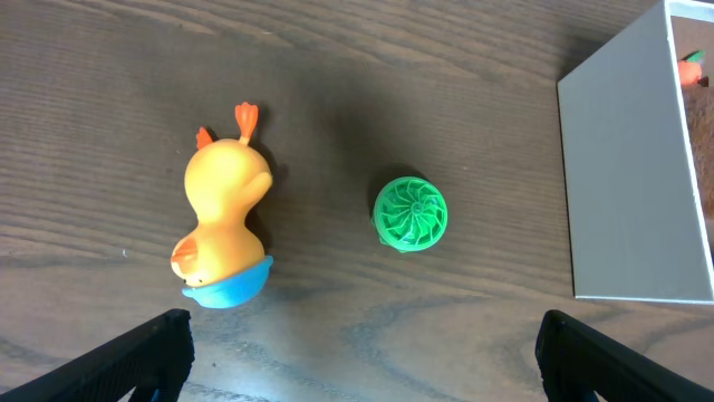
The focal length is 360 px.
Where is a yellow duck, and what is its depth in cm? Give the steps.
Location: (221, 264)
Edge pixels: (221, 140), (221, 307)
Size in the image = 307 − 140 = 167 px
Real size ≈ 10.1 cm
Depth = focal length × real size ÷ size in the image = 360 × 10.1 ÷ 167 = 21.8 cm
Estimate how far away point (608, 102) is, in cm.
25.7
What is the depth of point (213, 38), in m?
0.28
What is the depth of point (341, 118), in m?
0.28
